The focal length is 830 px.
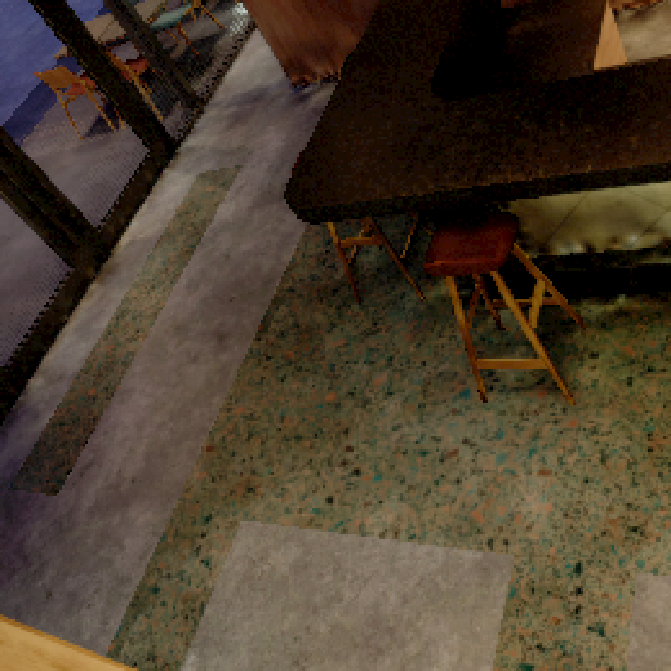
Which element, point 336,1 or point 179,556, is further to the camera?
point 336,1

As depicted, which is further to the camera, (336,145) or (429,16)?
(429,16)

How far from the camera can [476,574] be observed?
11.9ft

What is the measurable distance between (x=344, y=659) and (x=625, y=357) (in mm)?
1855

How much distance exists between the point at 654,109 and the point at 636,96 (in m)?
0.13

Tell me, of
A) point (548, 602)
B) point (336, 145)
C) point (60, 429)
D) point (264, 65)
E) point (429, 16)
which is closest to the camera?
point (548, 602)

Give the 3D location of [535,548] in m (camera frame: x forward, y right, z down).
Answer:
(3.58, 0.84, 0.87)

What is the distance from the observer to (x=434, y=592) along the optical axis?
369cm

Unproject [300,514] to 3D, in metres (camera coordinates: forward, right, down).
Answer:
(4.28, -0.17, 0.88)

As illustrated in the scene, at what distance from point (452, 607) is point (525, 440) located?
82cm

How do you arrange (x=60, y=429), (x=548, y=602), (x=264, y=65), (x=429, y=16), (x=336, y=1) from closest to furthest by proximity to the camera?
(x=548, y=602) < (x=429, y=16) < (x=60, y=429) < (x=336, y=1) < (x=264, y=65)

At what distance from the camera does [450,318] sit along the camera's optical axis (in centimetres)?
461

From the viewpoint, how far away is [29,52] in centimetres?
1339

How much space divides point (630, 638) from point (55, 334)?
4.79 meters

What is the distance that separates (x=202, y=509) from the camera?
4625mm

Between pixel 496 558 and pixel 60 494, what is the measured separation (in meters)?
2.90

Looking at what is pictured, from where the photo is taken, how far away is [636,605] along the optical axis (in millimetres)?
3258

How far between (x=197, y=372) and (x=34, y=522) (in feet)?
4.34

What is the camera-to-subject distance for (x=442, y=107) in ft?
12.3

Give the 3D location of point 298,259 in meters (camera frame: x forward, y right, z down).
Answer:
(5.62, -0.25, -0.54)

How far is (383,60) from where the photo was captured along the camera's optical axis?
4.29 metres

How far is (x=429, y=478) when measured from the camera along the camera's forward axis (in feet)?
13.3

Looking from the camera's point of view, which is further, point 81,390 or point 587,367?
point 81,390
